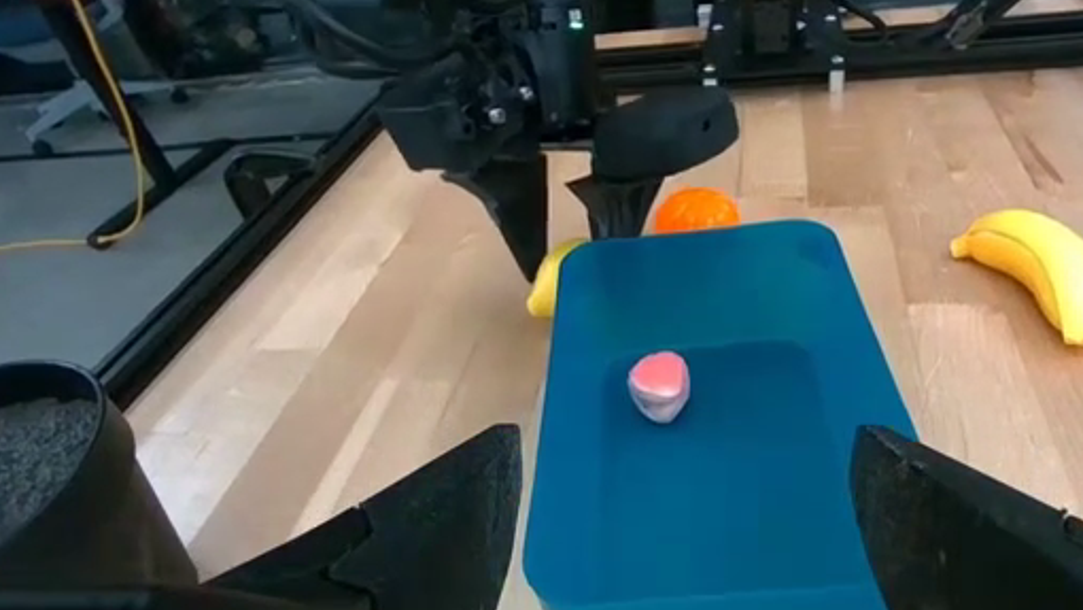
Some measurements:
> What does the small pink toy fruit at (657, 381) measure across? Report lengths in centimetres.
About 2.9cm.
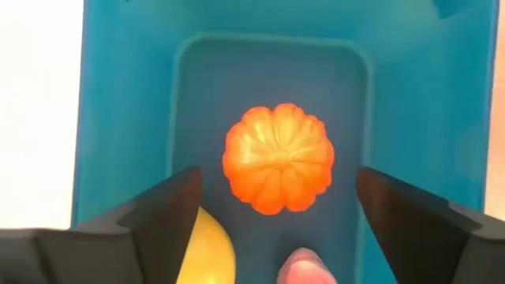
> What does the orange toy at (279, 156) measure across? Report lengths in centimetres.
About 4.9cm.
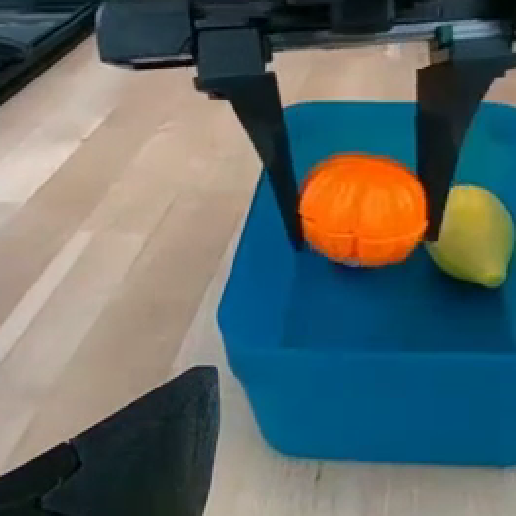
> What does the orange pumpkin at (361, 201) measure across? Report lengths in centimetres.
About 4.9cm.
